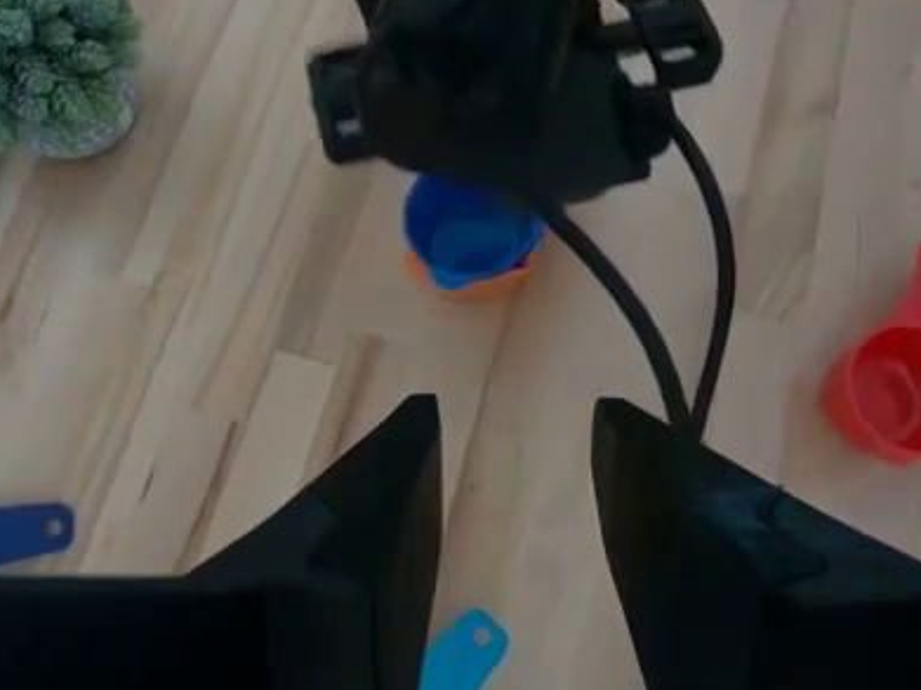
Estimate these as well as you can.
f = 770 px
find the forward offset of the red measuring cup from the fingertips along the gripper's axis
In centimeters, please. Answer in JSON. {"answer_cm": 32}
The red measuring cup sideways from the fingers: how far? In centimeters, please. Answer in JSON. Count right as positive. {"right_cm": 26}
